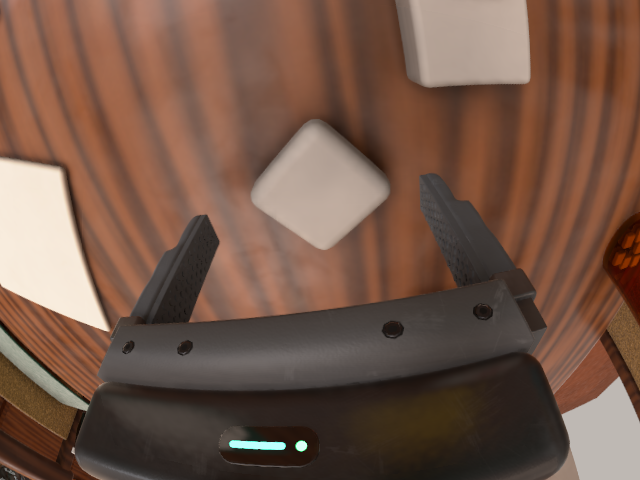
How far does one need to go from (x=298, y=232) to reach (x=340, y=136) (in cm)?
5.9

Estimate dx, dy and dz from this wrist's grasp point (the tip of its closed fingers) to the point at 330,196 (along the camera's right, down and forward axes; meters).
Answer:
(0.010, -0.007, 0.004)

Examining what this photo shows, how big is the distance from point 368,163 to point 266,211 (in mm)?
61

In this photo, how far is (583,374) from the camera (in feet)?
7.509

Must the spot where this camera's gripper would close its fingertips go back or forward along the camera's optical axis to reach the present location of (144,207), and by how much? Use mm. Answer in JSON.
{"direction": "forward", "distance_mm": 32}

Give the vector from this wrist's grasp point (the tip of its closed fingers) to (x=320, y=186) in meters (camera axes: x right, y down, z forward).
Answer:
(0.004, -0.012, 0.000)

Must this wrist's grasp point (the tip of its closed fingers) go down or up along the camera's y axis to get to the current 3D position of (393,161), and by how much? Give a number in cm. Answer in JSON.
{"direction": "up", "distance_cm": 3.0}

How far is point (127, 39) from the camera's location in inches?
4.68

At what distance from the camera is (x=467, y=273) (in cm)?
9.3

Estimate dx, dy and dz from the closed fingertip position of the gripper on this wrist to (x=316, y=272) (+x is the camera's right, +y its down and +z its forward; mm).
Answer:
(2, 39, 66)

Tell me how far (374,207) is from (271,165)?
60mm

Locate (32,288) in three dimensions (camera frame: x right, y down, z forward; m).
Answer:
(-0.334, 0.056, 0.236)

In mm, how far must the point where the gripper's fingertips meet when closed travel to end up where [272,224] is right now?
49

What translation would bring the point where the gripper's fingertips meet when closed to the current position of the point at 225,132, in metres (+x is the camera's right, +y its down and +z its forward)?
(-0.049, -0.045, 0.004)

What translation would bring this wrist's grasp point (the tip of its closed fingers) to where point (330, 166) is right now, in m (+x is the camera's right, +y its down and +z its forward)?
(0.009, -0.021, -0.006)

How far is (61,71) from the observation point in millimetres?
122

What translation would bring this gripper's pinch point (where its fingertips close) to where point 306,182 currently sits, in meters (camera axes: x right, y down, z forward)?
(-0.003, -0.014, -0.001)

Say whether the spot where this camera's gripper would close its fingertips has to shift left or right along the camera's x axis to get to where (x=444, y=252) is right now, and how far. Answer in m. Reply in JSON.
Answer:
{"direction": "right", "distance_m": 0.055}

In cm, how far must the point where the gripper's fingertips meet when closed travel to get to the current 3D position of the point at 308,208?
0.9

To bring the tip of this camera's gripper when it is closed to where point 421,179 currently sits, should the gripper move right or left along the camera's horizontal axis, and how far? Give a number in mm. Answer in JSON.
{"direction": "right", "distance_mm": 53}
